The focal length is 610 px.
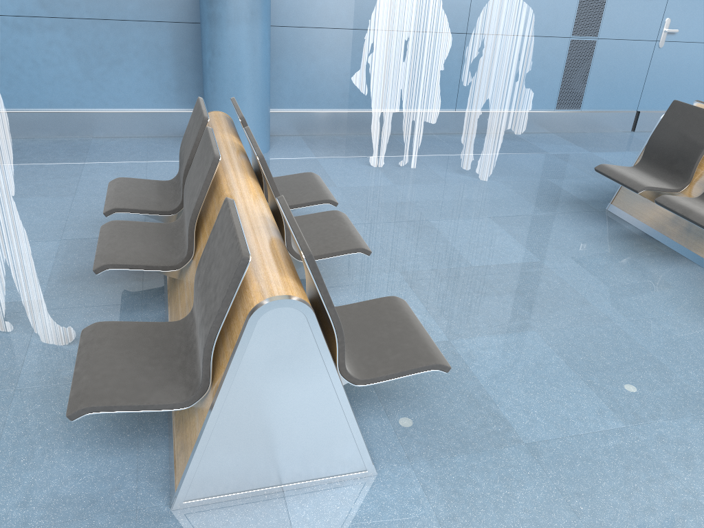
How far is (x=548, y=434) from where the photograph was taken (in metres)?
2.51

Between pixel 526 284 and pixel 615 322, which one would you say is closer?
pixel 615 322

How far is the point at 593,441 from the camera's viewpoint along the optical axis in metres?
2.49

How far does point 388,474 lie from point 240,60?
3905mm

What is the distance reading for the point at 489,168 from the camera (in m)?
5.28

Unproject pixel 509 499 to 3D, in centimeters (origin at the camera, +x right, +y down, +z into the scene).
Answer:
(57, 85, 219)

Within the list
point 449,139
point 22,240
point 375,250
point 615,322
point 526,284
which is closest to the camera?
point 22,240

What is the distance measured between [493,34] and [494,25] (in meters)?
0.06

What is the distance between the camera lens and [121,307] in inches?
124

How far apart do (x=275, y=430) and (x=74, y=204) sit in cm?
298

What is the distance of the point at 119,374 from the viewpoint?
2037 millimetres

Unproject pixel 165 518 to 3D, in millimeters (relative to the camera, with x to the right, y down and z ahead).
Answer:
(-618, 844, 2020)

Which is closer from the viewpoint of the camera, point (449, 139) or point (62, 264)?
point (62, 264)

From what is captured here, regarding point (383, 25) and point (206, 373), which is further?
point (383, 25)

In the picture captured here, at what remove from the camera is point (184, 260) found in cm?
279

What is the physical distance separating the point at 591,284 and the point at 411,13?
2.64 meters

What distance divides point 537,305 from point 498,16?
255 centimetres

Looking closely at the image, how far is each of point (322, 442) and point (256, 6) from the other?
3.99 m

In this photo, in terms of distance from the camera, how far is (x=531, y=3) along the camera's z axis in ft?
20.6

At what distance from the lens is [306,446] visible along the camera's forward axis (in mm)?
2094

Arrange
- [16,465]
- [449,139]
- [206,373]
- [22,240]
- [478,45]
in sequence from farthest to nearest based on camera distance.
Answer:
1. [449,139]
2. [478,45]
3. [22,240]
4. [16,465]
5. [206,373]

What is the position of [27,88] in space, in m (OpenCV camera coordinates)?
(-2.86, -1.55, 5.37)

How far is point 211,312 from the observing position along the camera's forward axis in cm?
192
